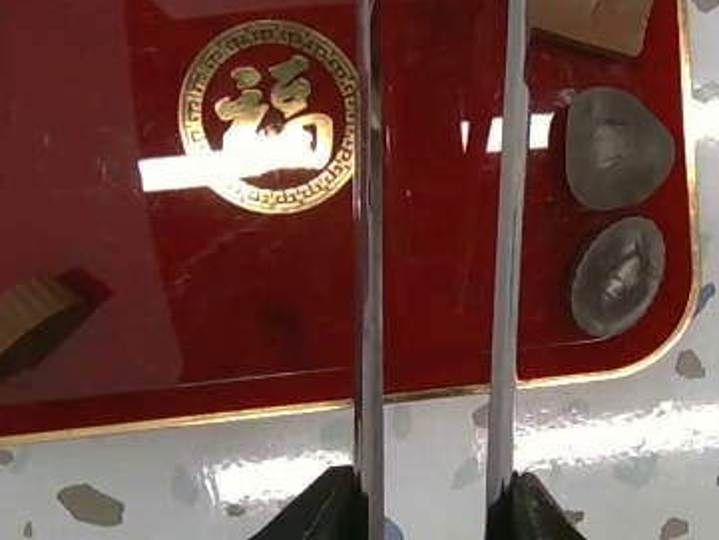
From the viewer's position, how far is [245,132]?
0.242 m

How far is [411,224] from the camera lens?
0.238 meters

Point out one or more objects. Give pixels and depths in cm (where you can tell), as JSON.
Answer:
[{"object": "shallow red lacquer tray", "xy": [86, 329], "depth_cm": 25.0}, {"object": "tweezers", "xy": [367, 170]}, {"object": "tan square", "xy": [592, 4], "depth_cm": 21.4}, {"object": "gold emblem", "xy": [267, 114], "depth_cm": 24.1}]

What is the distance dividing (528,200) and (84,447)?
0.522 ft

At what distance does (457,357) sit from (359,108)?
0.263 feet

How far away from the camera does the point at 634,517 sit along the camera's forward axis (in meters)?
0.240

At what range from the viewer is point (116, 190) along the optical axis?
9.74 inches

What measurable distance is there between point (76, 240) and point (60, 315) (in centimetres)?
2.6

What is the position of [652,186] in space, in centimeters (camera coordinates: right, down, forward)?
(8.2, -2.4, 21.3)

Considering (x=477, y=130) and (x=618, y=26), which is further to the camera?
(x=477, y=130)

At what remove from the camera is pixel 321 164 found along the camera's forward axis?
0.241 metres

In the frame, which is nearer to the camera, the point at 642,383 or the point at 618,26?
the point at 618,26

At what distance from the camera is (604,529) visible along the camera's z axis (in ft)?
0.791

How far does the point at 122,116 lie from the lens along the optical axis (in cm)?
24.6

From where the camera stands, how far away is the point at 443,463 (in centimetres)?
24.5

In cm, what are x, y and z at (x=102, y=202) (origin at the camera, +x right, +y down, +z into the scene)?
(-7.5, -1.9, 24.8)

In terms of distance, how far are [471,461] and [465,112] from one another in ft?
0.356
